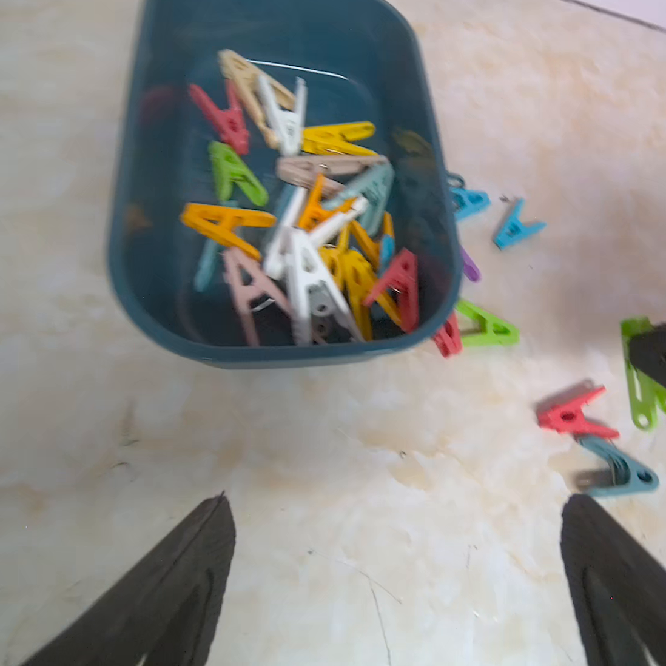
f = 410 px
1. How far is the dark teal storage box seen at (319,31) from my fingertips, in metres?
About 0.313 m
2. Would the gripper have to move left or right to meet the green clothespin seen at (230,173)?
Left
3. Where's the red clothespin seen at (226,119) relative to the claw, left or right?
Left
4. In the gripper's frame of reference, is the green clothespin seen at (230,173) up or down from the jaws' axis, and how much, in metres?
Up: 0.038 m
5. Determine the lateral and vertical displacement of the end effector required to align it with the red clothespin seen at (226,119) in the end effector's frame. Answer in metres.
Left: 0.106 m, then up: 0.064 m
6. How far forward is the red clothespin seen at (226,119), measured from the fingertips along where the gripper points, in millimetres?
About 225 mm
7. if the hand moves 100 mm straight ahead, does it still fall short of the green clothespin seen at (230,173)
Yep
